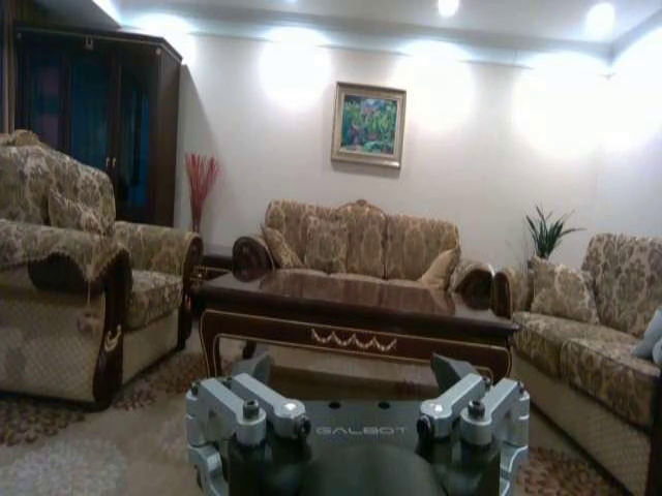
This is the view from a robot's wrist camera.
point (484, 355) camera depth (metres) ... 1.73
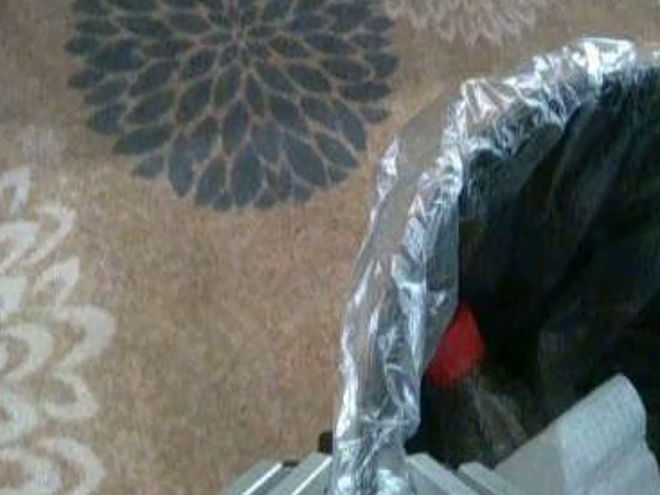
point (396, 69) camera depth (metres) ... 0.69
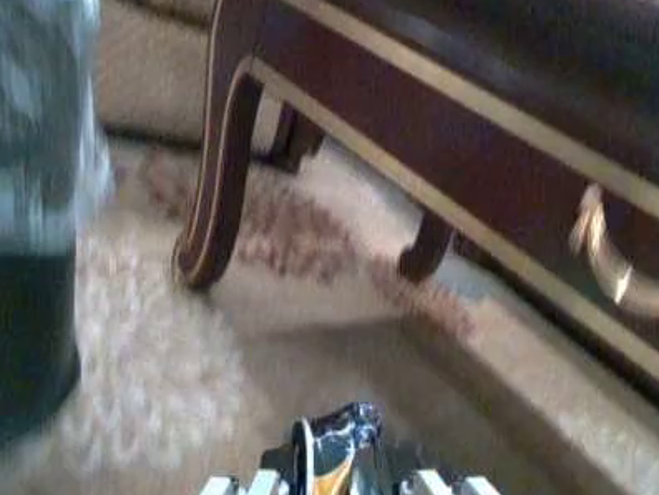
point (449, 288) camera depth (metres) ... 1.51
